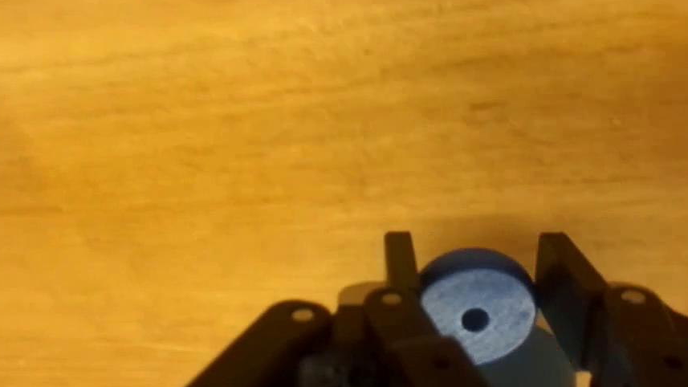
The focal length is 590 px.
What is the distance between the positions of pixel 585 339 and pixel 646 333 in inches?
1.11

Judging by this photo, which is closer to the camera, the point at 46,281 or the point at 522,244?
the point at 522,244

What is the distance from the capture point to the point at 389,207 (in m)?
0.25

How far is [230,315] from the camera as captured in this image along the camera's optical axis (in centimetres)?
29.5

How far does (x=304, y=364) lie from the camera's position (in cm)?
10.7

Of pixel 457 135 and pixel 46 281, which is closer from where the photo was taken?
pixel 457 135

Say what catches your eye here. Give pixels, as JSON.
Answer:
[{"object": "blue ring", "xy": [505, 299]}]

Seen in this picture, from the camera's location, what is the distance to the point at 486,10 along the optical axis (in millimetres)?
203

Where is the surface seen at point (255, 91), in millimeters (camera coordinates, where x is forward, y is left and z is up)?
(234, 34, 40)

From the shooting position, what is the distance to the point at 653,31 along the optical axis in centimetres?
19.5

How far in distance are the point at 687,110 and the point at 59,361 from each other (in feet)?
1.10

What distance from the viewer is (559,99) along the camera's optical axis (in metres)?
0.21

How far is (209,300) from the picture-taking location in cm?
29.3

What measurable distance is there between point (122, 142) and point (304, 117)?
82 millimetres

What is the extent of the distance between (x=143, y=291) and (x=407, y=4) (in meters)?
0.19

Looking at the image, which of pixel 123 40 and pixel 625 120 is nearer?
pixel 625 120

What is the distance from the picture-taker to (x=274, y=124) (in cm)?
24.0

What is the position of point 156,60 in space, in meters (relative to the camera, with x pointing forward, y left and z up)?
(0.236, 0.073, 0.052)
